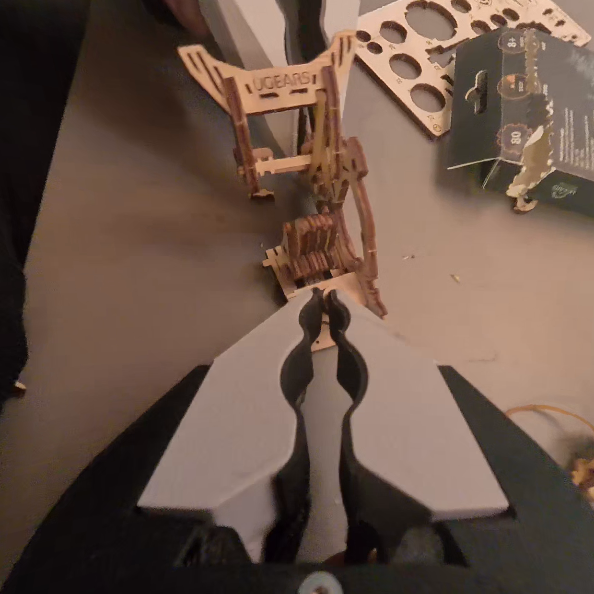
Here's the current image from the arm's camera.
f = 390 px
pixel (518, 124) camera range: 19.3 centimetres.
camera depth of pixel (3, 360): 11.0 centimetres.
nearer to lens (pixel (273, 168) / pixel (471, 262)): Pixel (273, 168).
